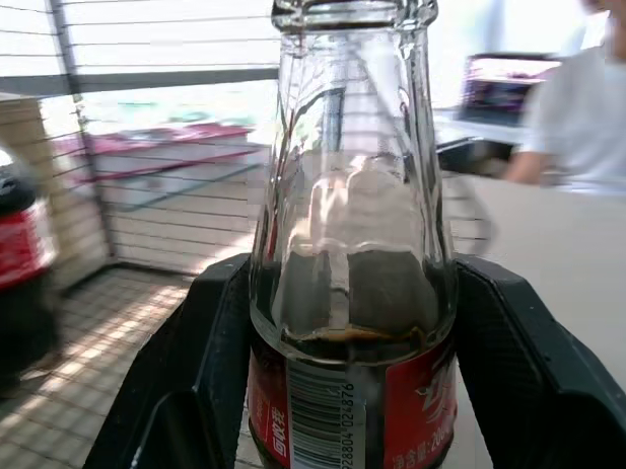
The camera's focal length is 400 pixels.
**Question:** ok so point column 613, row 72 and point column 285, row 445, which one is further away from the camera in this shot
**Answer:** Point column 613, row 72 sits farther back.

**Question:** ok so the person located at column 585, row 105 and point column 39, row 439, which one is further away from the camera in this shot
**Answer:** The person located at column 585, row 105 sits farther back.

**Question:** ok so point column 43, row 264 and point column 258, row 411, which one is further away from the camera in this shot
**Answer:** Point column 43, row 264 sits farther back.

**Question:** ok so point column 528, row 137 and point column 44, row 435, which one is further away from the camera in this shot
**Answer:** Point column 528, row 137 sits farther back.

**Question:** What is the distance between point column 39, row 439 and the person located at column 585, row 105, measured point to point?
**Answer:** Straight line: 109.2cm.

